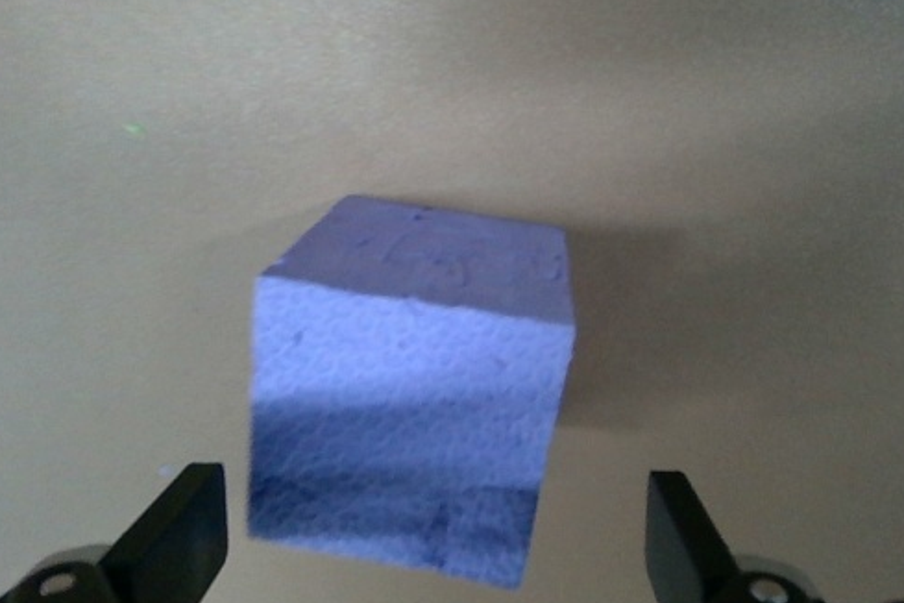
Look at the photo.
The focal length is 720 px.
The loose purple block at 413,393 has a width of 5.9 centimeters.
